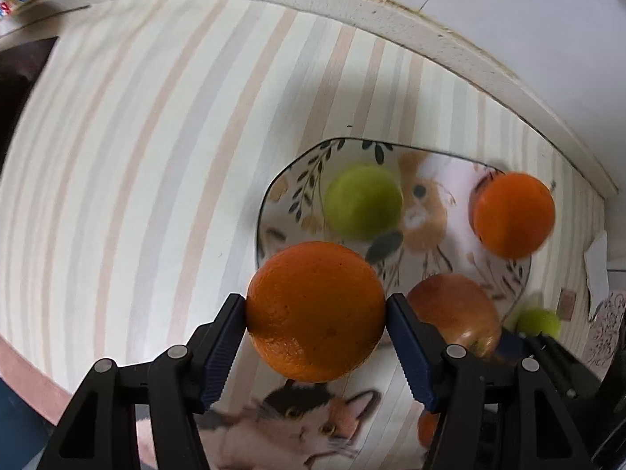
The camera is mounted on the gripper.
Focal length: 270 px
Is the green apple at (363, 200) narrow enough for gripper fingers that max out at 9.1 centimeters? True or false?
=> True.
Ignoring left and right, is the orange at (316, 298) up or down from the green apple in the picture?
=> Down.
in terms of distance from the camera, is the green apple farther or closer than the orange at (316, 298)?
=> Farther.
